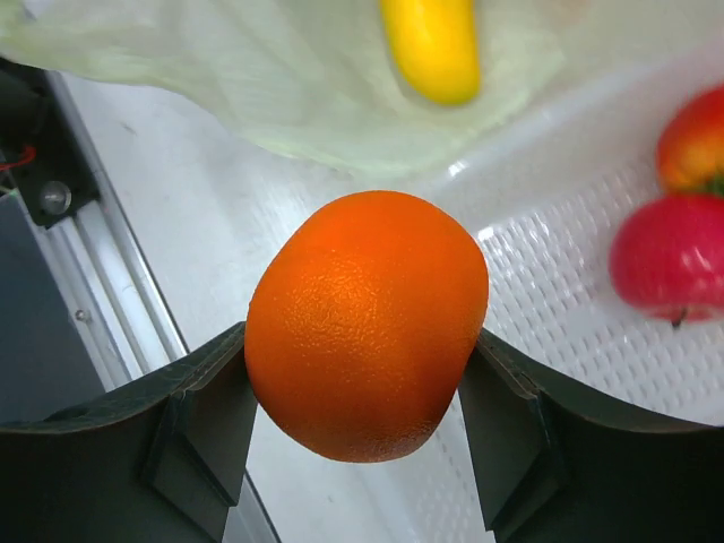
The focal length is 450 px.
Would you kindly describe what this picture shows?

A gripper with two dark fingers holds an orange, round fruit above a white surface, with a yellow item on pale crumpled material and red fruits in a translucent textured container nearby.

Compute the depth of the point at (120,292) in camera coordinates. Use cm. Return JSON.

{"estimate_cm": 39.5}

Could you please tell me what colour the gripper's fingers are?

The gripper's fingers are black.

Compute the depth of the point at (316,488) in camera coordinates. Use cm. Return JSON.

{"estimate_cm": 36.4}

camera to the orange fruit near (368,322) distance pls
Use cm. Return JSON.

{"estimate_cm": 9.9}

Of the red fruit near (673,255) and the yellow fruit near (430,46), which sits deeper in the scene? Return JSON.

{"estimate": "yellow fruit"}

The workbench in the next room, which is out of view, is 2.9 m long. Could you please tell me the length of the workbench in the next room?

It is 2.9 m.

